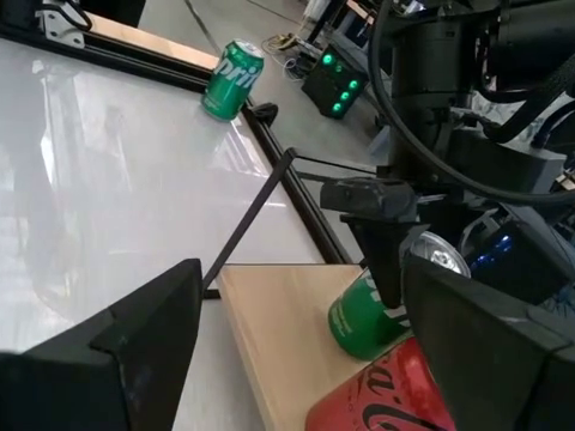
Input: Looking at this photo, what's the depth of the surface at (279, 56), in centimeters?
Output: 400 centimeters
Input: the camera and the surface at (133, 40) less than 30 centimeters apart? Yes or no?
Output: No
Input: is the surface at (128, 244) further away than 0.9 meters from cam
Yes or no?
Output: No
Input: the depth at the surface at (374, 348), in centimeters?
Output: 36 centimeters
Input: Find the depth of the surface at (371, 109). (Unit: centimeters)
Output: 411 centimeters
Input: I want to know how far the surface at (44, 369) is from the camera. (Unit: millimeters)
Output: 43 millimeters
